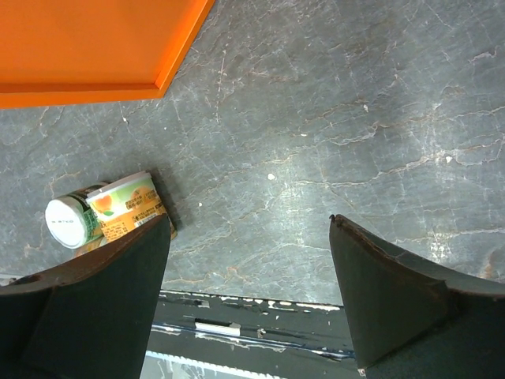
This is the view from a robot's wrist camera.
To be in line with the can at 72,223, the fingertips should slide 20.7 centimeters to the left.
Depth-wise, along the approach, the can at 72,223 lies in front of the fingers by 11.5 centimeters.
